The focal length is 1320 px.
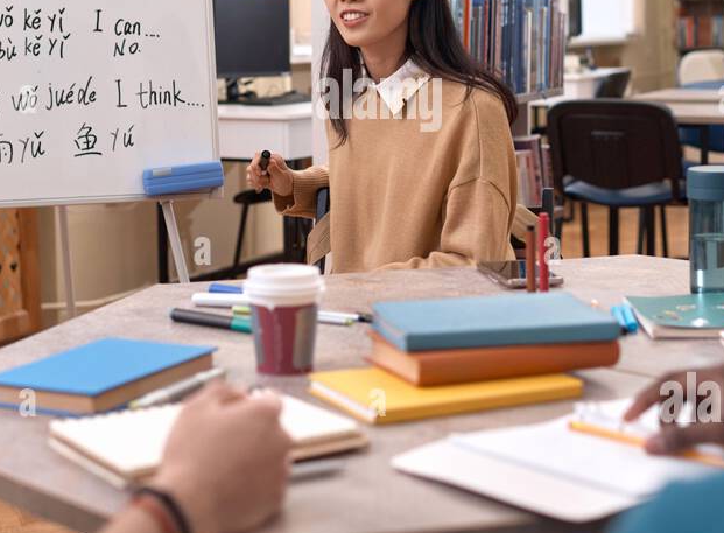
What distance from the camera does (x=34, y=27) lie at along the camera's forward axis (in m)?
2.71

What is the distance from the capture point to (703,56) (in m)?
8.78

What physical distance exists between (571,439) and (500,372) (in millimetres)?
181

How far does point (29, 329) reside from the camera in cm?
470

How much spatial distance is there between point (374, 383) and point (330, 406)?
0.06 metres

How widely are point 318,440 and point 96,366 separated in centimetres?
32

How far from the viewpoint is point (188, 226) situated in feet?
18.0

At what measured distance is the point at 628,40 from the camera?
32.3 ft

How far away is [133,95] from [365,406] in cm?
166

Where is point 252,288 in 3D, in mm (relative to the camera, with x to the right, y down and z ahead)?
(-119, 23, 1435)

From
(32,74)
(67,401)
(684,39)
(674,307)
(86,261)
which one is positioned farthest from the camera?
(684,39)

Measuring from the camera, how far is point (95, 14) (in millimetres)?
2754

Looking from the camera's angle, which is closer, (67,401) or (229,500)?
(229,500)

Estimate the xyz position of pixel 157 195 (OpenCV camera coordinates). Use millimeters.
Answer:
(-438, -153, 2823)

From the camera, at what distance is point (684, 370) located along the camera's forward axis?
1301mm

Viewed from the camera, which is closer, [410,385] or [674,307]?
[410,385]

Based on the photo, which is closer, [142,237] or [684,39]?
[142,237]

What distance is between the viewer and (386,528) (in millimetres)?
1043

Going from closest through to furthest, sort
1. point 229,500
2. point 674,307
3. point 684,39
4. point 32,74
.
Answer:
1. point 229,500
2. point 674,307
3. point 32,74
4. point 684,39

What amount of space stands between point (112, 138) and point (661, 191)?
2852 mm

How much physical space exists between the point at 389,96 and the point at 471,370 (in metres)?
1.42

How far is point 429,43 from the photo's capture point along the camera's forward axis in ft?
8.99

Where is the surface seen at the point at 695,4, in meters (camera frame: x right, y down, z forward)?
(2.83, -2.22, 10.98)
